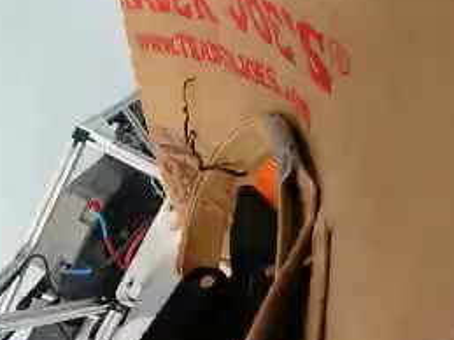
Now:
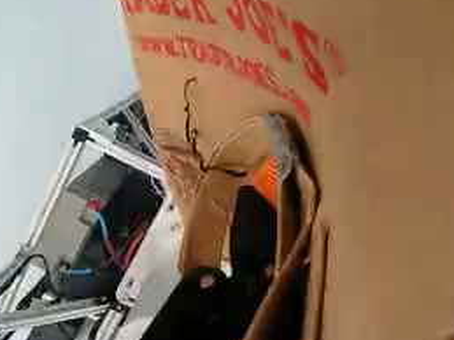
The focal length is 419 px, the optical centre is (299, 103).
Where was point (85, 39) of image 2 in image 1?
[88, 1]
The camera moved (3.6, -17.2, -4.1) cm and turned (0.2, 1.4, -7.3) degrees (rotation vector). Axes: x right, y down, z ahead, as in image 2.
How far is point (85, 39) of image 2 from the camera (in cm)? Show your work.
Match in image 1: (88, 1)
Lens distortion: small
Corrected for the turn = (88, 1) rotated by (-0.2, -1.4, 7.3) degrees = (90, -26)
Disparity in y = -26 - 39 = -65 px
Pixels from centre = -26 - 103 = -129 px
Depth = (focal length * move down - pixels from centre * move ahead) / disparity = (419 * (-17.2) - (-129) * (-4.1)) / (-65) = (-7206.8 - 528.9) / (-65) = -7735.7 / (-65) = 119.0 cm
